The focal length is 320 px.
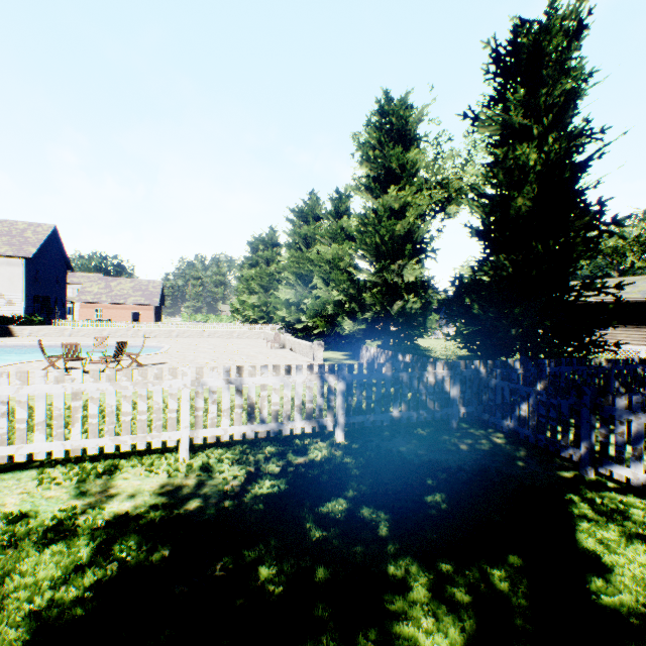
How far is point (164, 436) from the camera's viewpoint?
16.3 ft

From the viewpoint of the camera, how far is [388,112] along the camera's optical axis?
15109 mm

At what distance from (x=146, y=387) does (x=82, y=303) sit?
183ft

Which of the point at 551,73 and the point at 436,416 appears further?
the point at 551,73

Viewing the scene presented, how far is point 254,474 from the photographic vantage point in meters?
4.67

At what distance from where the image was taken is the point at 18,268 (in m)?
30.5

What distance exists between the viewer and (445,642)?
228cm

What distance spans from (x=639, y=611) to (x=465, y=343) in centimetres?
869

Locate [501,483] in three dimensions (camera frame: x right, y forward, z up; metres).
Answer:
(2.54, 4.61, -2.30)

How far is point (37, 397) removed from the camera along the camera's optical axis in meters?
4.44

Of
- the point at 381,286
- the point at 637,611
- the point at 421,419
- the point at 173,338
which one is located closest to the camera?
the point at 637,611

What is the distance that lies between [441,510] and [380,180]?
15.4 m

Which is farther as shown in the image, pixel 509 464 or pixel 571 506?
pixel 509 464

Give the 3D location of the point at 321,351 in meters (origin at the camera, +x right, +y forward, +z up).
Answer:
(-0.08, 16.05, -1.43)

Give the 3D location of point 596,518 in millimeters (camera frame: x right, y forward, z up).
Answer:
(3198, 3783, -2288)

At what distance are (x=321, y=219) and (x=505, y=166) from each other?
17523mm

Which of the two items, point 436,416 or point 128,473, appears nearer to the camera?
point 128,473

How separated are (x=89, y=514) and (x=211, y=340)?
23.6 m

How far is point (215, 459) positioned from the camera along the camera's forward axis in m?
5.11

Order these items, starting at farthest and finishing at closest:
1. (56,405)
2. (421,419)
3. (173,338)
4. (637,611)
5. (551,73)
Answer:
(173,338), (551,73), (421,419), (56,405), (637,611)

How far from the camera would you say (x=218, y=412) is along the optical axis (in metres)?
7.35

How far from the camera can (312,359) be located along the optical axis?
1656cm

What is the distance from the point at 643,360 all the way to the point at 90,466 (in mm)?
13548
